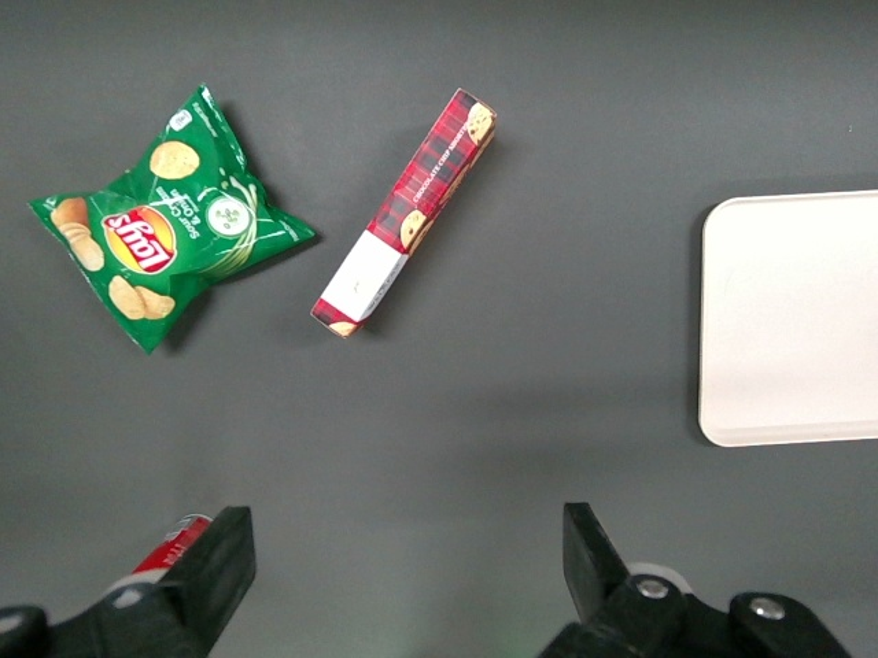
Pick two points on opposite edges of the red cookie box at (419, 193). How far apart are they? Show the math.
Actual size ≈ 23.5 cm
Endpoints: (329, 326), (482, 102)
Apparent size = √((482 - 329)² + (326 - 102)²) = 271 px
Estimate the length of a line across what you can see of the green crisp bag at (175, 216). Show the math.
Actual size ≈ 17.8 cm
Endpoints: (88, 279), (246, 166)
Apparent size = √((246 - 88)² + (279 - 166)²) = 194 px
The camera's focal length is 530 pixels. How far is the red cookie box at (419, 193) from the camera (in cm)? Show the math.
Distance from the camera = focal length × actual size / apparent size = 530 × 23.5 / 271 = 46.0 cm
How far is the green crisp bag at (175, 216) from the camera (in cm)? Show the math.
Distance from the camera = focal length × actual size / apparent size = 530 × 17.8 / 194 = 48.6 cm
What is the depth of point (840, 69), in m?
0.531
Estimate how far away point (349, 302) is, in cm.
47.3
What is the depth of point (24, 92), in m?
0.525
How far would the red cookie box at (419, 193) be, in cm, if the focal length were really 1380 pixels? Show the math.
Distance from the camera = focal length × actual size / apparent size = 1380 × 23.5 / 271 = 119.7 cm
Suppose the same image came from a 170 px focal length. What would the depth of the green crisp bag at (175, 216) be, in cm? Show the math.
Distance from the camera = focal length × actual size / apparent size = 170 × 17.8 / 194 = 15.6 cm
